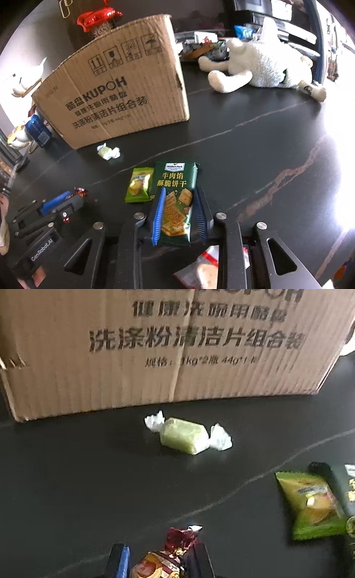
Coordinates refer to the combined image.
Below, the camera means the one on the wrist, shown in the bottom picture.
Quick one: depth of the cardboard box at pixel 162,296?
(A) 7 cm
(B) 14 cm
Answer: B
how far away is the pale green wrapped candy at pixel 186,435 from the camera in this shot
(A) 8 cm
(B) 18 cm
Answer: B
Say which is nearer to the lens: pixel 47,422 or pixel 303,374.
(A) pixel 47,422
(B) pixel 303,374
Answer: A
